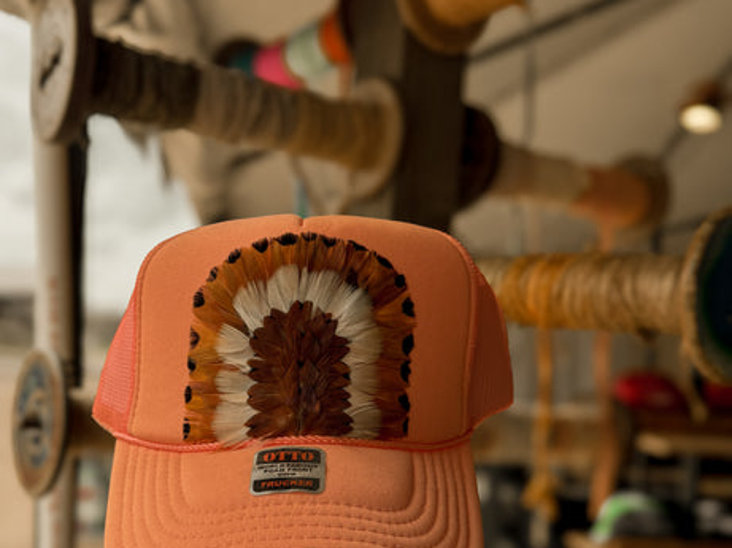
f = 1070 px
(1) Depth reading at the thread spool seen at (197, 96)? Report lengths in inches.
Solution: 27.1 inches
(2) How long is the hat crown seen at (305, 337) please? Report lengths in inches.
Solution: 7.3 inches
